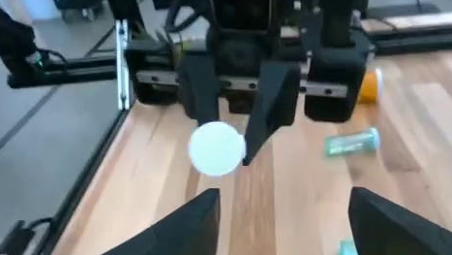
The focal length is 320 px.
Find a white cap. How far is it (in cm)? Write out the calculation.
Pixel: (217, 145)
Edge pixels: (196, 129), (235, 168)
Apparent size = sqrt((235 - 196)**2 + (168 - 129)**2) = 55 px
Physical size ~ 2.6 cm
Distance from the camera = focal length * physical size / apparent size = 320 * 2.6 / 55 = 15.1 cm
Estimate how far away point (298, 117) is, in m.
0.454
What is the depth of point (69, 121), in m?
2.070
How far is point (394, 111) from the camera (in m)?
0.443
